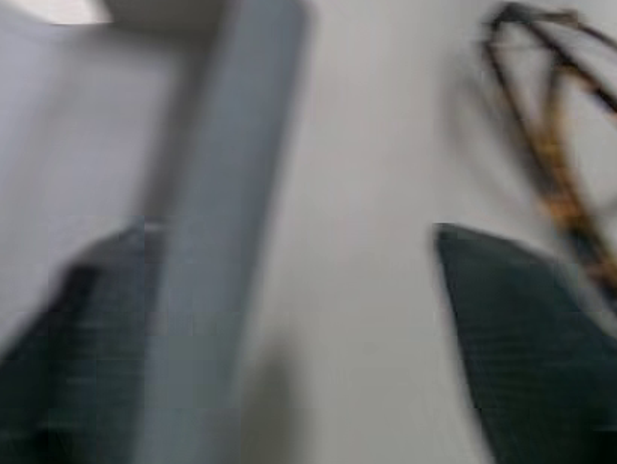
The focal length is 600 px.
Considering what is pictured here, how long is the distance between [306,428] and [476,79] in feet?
0.301

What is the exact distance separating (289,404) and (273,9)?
3.34 inches

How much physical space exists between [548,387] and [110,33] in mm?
131

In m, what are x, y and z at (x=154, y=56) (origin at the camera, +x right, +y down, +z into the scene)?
(-0.039, -0.045, 0.148)

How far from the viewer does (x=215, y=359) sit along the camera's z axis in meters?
0.111

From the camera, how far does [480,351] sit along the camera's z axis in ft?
0.299

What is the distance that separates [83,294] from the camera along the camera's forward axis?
0.073 m

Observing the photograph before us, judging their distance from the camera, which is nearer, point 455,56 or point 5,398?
point 5,398

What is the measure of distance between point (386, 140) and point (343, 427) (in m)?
0.065

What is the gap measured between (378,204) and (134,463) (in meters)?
0.078

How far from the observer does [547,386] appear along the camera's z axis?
74 millimetres

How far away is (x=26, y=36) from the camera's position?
0.492ft

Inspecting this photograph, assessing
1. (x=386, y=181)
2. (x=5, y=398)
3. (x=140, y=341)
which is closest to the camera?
(x=5, y=398)

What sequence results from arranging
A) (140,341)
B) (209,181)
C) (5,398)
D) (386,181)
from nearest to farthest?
(5,398), (140,341), (209,181), (386,181)

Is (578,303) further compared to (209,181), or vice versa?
(209,181)

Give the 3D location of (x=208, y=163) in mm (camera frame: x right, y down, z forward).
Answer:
(-19, -13, 111)

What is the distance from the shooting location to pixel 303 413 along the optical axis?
119 millimetres

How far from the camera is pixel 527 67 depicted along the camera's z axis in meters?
0.150

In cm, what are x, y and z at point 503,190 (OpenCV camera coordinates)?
(4.4, -0.9, 14.0)

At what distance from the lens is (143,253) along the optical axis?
94 mm

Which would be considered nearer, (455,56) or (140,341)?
(140,341)

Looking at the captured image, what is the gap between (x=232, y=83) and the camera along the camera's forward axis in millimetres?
119
